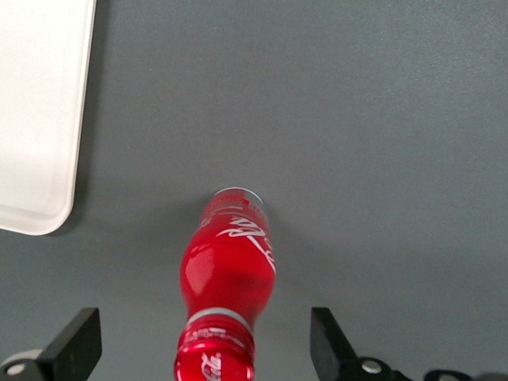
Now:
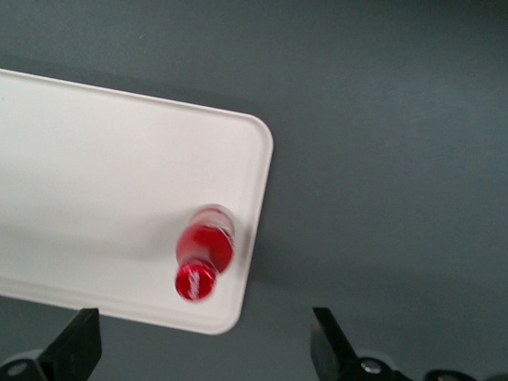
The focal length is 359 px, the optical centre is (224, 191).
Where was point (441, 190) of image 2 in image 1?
[382, 20]
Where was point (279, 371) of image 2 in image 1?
[138, 293]
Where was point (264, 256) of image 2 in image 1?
[108, 122]
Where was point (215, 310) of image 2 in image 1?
[42, 202]
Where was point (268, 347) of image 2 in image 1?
[122, 258]
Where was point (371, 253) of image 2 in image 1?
[268, 121]
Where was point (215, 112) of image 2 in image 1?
out of view
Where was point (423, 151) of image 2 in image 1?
out of view
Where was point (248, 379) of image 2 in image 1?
[97, 303]
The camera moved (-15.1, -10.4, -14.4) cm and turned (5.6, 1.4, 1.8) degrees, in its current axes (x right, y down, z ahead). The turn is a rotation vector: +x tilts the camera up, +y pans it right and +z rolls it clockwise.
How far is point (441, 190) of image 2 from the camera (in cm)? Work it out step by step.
Same point in image 1: (382, 20)
Lens distortion: small
Without the rotation = (382, 20) rotated by (-5.6, -1.4, -1.8) degrees = (361, 58)
Disparity in y = 58 - 190 = -132 px
Pixels from centre = 58 - 191 = -133 px
Depth = (focal length × move down - pixels from centre × move ahead) / disparity = (359 × (-10.4) - (-133) × (-14.4)) / (-132) = (-3733.6 - 1915.2) / (-132) = -5648.8 / (-132) = 42.8 cm
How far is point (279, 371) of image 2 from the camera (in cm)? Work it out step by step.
Same point in image 1: (138, 293)
Lens distortion: small
Without the rotation = (138, 293) rotated by (-5.6, -1.4, -1.8) degrees = (130, 336)
Disparity in x = 130 - 279 = -149 px
Pixels from centre = 130 - 224 = -94 px
Depth = (focal length × move right - pixels from centre × move ahead) / disparity = (359 × (-15.1) - (-94) × (-14.4)) / (-149) = (-5420.9 - 1353.6) / (-149) = -6774.5 / (-149) = 45.5 cm
